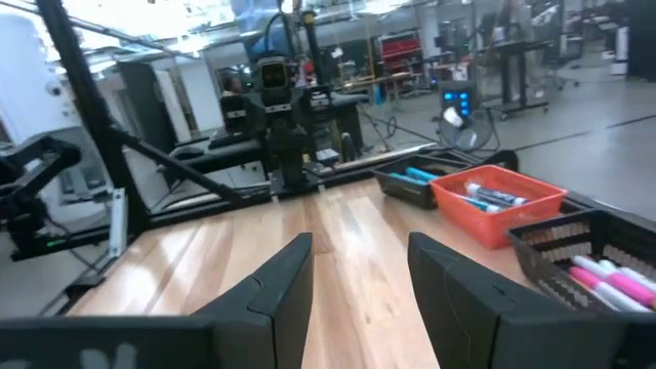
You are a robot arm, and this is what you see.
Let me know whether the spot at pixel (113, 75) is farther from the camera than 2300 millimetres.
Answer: Yep.
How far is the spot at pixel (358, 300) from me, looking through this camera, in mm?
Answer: 377 millimetres.
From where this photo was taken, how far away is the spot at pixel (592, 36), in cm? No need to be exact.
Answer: 418 centimetres.
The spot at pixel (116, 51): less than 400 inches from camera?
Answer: Yep.
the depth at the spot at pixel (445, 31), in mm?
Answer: 4176 millimetres.
